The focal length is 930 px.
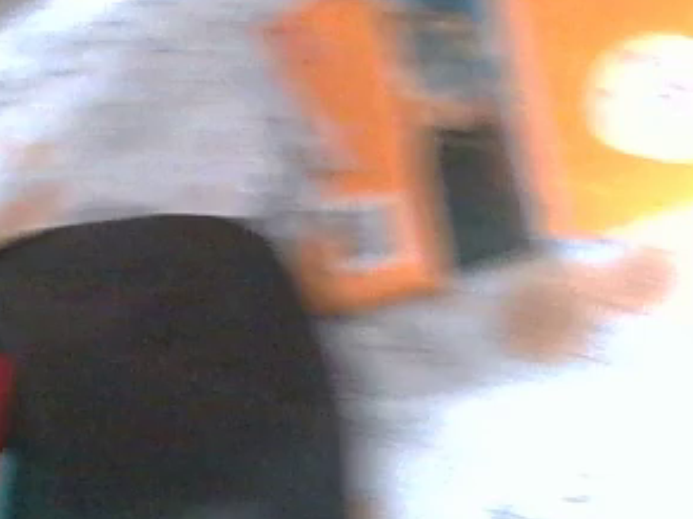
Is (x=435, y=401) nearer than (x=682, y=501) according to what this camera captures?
No

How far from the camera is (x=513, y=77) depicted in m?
0.420

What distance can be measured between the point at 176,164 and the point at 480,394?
8.68 inches

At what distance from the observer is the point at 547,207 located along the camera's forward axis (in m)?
0.403

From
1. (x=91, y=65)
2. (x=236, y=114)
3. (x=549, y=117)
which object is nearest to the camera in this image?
(x=549, y=117)

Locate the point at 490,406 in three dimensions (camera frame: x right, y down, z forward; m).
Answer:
(0.060, 0.063, 0.404)

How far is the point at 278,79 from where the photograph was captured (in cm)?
49.5

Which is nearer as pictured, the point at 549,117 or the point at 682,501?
the point at 682,501

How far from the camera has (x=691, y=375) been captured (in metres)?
0.370

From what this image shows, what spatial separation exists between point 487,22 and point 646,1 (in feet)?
0.218

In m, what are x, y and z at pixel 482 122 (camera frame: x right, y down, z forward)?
(0.058, -0.060, 0.423)

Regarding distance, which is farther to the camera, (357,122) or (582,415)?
(357,122)

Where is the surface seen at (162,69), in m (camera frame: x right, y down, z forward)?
(-0.108, -0.111, 0.540)

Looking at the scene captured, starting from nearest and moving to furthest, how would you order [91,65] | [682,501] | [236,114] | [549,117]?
[682,501] < [549,117] < [236,114] < [91,65]

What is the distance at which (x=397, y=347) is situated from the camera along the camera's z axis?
0.430 m

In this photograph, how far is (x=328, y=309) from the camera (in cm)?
44.9

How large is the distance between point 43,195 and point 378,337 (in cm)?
25.8

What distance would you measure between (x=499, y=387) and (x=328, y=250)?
10.5 cm

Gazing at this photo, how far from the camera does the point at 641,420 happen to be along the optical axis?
374 mm

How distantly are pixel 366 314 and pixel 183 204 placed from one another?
13.4 cm

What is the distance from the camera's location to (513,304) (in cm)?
40.9

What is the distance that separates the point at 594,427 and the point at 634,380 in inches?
0.95

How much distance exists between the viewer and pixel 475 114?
42.5 cm
